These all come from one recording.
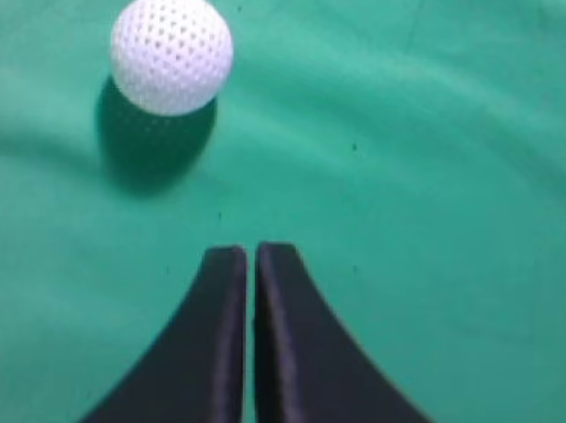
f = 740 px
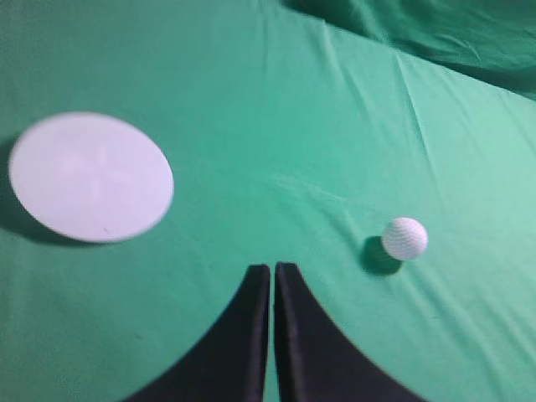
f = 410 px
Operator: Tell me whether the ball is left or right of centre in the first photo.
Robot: left
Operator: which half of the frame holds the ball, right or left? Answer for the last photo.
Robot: right
